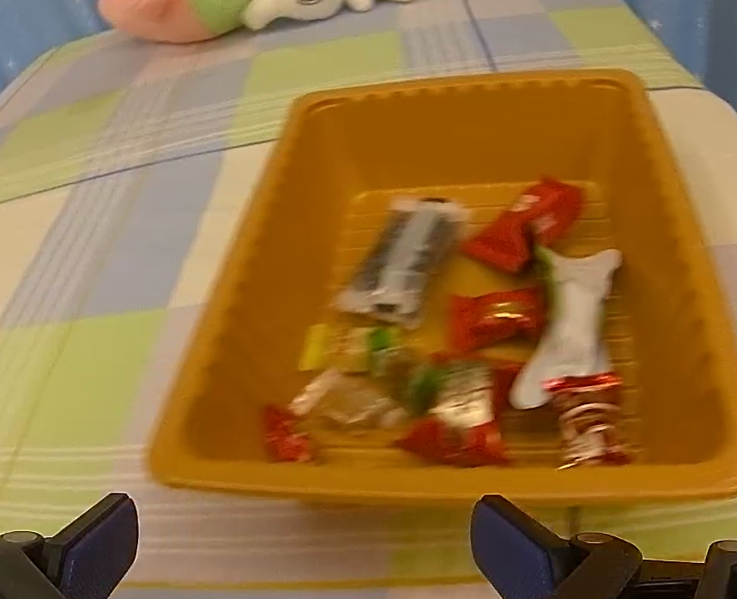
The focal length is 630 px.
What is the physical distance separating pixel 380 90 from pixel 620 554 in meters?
0.34

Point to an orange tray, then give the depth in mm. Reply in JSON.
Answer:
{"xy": [221, 349], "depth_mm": 262}

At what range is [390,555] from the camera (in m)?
0.24

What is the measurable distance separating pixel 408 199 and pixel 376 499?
0.707 ft

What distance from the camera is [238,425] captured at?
26.1cm

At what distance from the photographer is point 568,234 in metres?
0.35

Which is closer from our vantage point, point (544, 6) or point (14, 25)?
point (544, 6)

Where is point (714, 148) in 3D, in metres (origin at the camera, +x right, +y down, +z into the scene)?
(0.236, -0.105, 0.385)

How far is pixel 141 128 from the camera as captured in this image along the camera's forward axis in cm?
56.0

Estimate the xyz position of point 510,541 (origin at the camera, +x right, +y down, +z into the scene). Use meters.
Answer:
(0.026, 0.042, 0.107)

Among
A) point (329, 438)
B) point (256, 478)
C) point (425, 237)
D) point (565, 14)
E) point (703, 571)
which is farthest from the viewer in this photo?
point (565, 14)

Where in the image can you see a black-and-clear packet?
(406, 263)

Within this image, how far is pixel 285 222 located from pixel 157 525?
0.17 metres

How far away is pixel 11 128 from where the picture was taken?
2.166 ft

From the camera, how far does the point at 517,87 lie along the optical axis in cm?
36.2

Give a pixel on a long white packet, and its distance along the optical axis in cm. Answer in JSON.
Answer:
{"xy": [569, 328], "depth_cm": 27.5}

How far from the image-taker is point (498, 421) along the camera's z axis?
270mm

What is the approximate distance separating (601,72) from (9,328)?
42.3 centimetres

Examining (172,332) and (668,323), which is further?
(172,332)

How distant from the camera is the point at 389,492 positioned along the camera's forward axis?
195 mm
